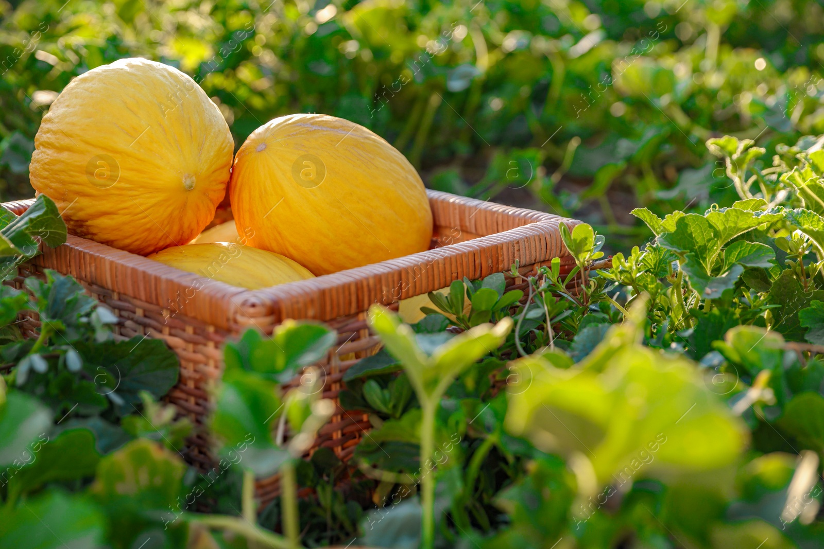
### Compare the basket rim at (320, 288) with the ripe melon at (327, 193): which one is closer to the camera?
The basket rim

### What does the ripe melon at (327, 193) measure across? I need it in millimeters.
140 mm

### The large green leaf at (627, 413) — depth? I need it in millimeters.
675 mm

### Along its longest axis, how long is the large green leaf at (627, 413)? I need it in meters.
0.13 m

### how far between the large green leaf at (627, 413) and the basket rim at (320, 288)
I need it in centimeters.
31 cm

